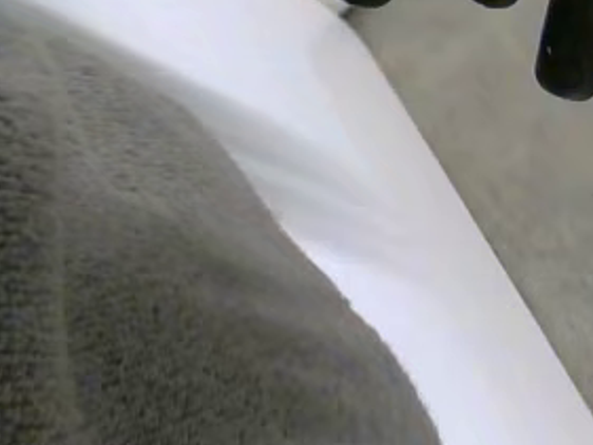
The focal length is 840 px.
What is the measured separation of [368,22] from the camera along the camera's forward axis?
2.947 feet

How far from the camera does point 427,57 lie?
2.732 feet

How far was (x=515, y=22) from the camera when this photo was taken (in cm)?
77.3

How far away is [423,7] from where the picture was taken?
854mm

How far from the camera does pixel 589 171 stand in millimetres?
685
